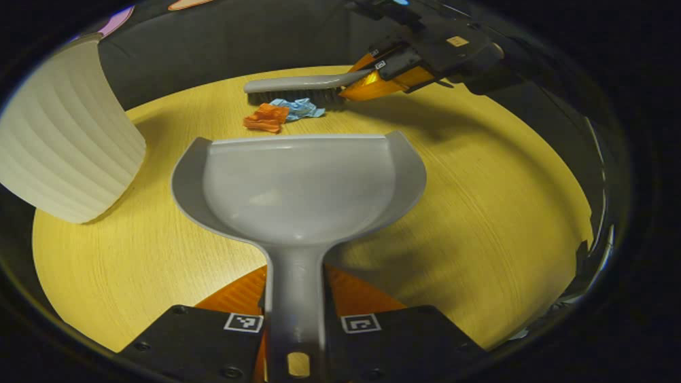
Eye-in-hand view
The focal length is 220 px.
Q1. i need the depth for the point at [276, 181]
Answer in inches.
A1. 7.7 in

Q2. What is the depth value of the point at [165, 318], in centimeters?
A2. 5.1 cm

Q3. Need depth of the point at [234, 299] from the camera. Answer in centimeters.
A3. 8.5 cm

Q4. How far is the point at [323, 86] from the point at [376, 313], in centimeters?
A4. 27.1 cm

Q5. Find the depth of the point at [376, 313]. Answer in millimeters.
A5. 78 mm

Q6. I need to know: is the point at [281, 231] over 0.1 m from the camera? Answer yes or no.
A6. yes

